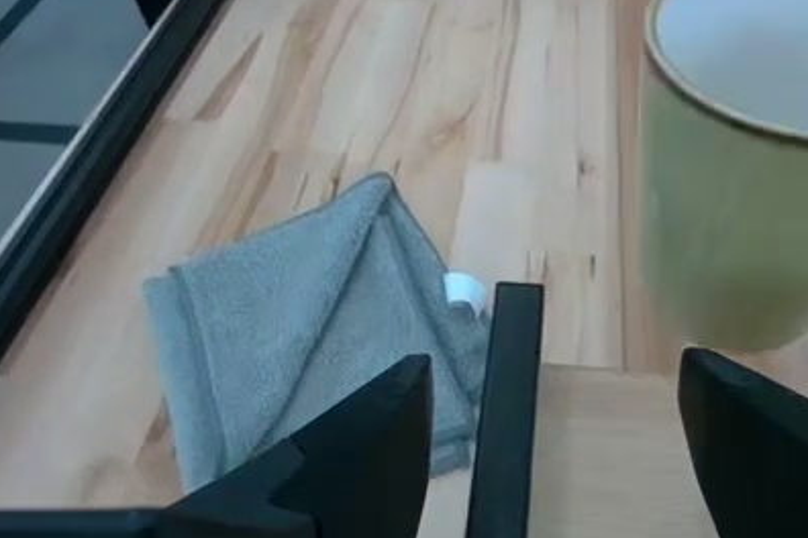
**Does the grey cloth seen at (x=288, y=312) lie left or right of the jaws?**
left

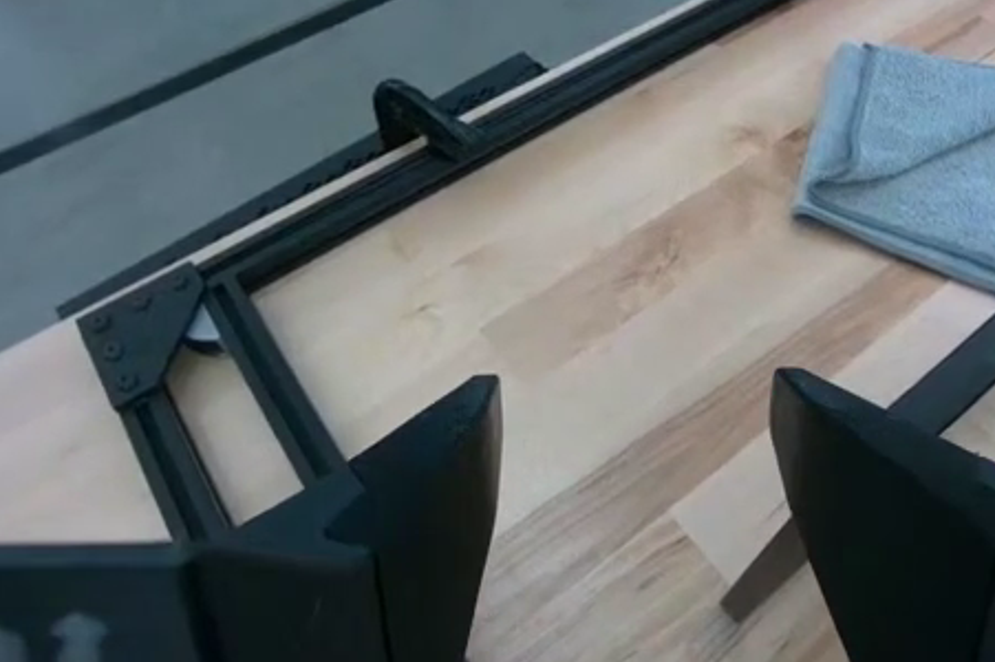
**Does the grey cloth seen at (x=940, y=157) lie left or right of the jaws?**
right

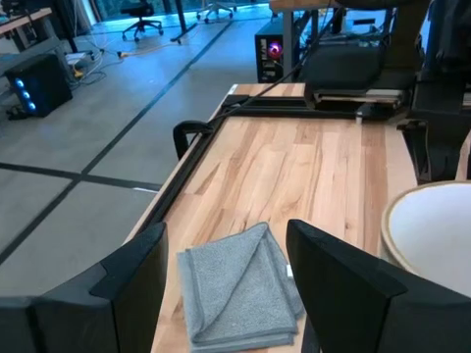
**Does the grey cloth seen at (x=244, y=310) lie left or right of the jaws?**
right

